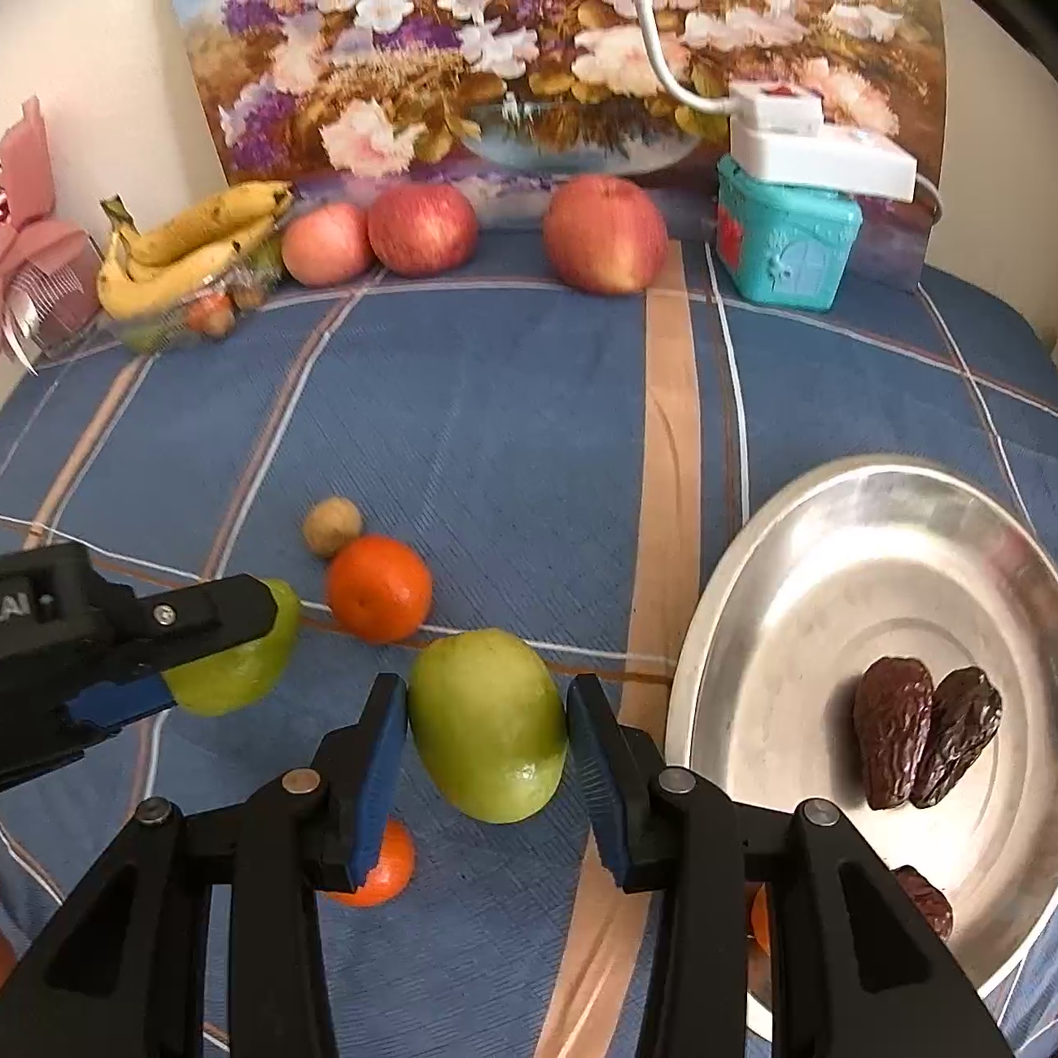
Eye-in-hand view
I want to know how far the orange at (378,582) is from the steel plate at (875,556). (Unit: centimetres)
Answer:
20.0 centimetres
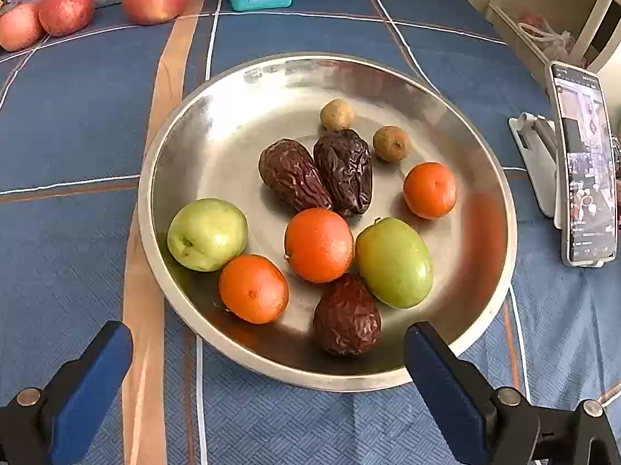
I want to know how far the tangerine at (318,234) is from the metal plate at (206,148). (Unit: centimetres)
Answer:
10.5 centimetres
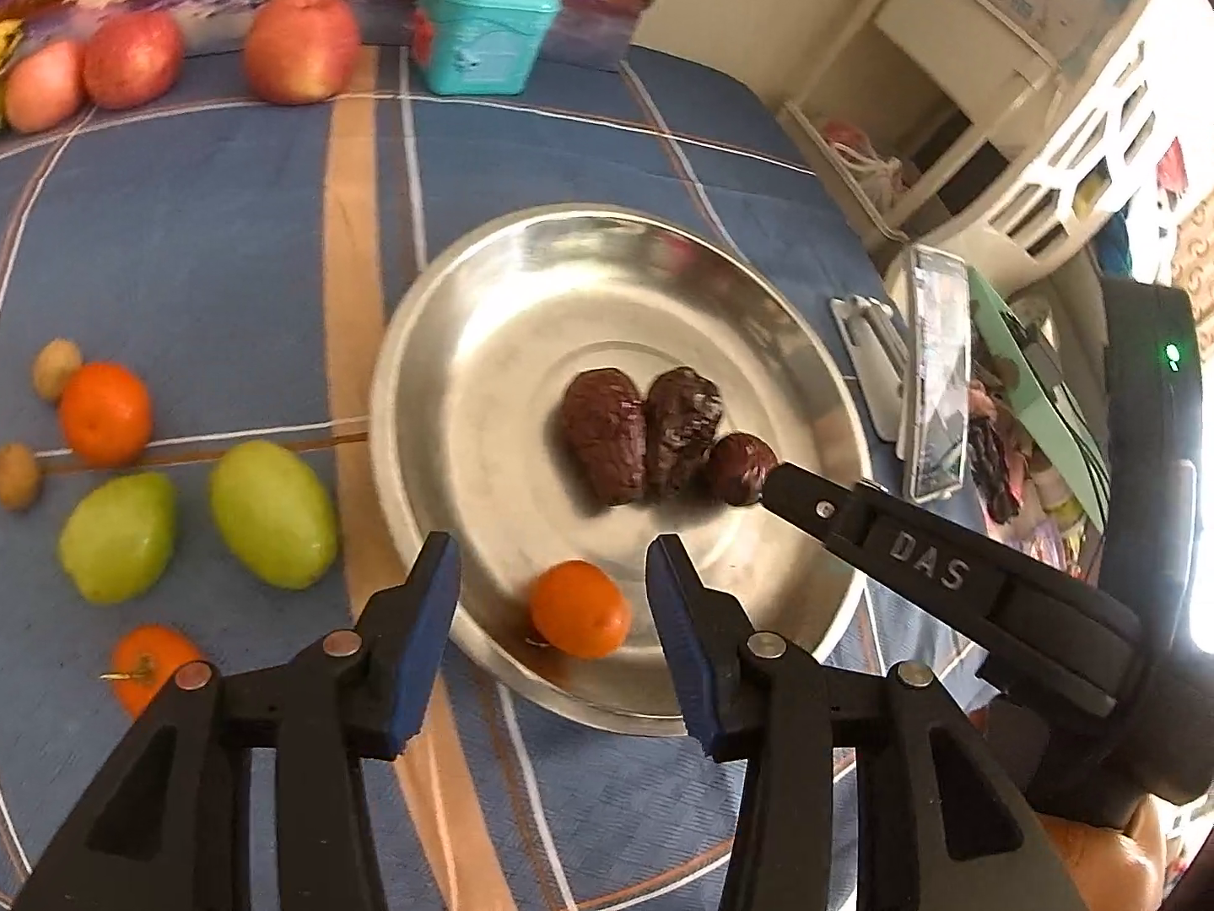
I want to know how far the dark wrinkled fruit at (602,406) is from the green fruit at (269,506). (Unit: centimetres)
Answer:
12.2 centimetres
